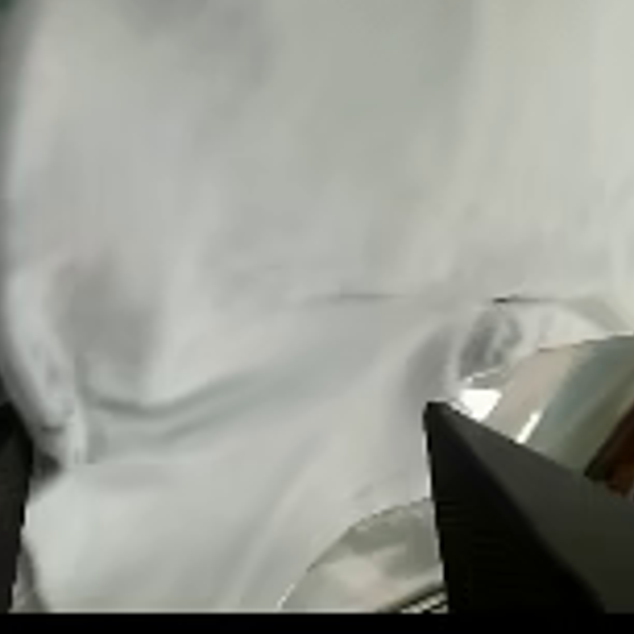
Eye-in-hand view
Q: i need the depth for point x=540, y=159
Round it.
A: I'd say 30 cm.
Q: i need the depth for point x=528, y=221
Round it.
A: I'd say 32 cm.
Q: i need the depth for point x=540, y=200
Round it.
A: I'd say 32 cm.
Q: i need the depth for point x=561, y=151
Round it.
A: I'd say 31 cm.
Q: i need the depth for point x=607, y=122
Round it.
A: I'd say 32 cm.
